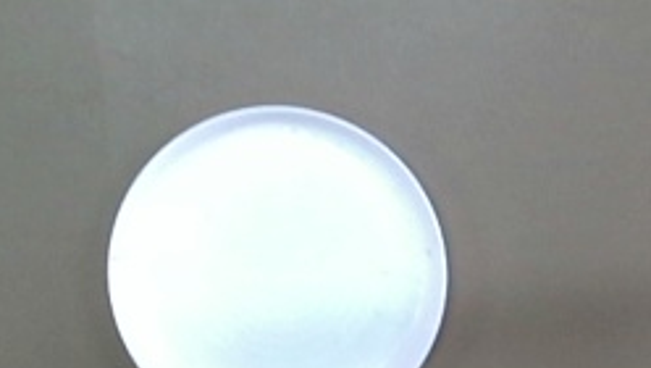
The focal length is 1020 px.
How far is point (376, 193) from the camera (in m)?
0.564
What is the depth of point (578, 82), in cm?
56.3
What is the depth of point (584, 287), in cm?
57.9
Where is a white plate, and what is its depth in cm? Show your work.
Pixel: (274, 274)
Edges: (108, 273), (447, 273)
Size in the image = 447 - 108 = 339 px
Actual size ~ 18.6 cm
Distance from the camera = focal length * actual size / size in the image = 1020 * 18.6 / 339 = 56.0 cm
